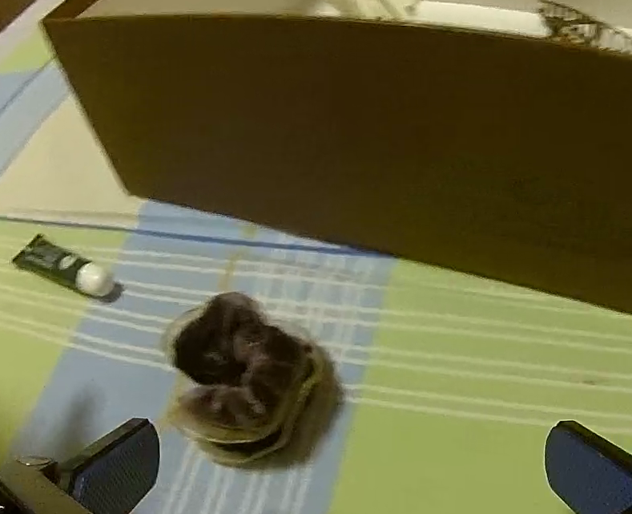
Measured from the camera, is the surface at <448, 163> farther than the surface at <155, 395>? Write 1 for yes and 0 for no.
0
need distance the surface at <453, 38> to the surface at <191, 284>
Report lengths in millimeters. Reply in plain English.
The distance is about 170 millimetres.
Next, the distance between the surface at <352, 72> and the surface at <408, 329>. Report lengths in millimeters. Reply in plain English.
approx 105 millimetres
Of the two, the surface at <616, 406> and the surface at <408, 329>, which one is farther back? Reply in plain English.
The surface at <408, 329>.
